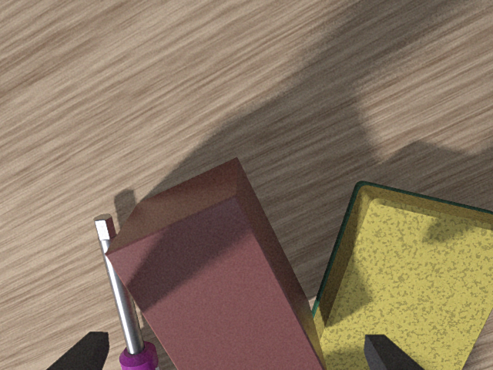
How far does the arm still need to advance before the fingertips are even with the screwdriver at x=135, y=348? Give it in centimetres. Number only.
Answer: 5.0
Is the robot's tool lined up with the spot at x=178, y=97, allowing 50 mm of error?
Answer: no
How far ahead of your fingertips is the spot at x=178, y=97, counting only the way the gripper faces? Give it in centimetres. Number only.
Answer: 6.1
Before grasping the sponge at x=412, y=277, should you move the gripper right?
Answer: yes
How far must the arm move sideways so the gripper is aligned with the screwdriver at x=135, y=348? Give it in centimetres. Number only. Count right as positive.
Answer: -5.0
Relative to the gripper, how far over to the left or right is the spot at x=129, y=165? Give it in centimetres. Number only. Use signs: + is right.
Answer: -5.0
